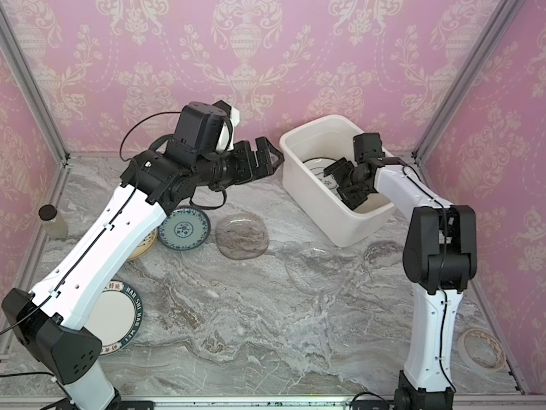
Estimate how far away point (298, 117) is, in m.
1.16
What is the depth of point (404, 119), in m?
1.17
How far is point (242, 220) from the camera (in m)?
1.07
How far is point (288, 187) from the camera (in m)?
1.14
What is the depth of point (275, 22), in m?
0.93
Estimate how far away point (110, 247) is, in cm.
45.5
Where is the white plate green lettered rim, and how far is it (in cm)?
(118, 302), 91.0 cm
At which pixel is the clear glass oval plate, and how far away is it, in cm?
(245, 236), 104.5 cm
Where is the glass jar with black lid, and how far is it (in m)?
(56, 228), 0.983 m
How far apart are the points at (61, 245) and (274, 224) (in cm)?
59.2
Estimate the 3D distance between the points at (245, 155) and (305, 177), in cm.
38.7
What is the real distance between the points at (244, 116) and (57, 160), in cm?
64.7
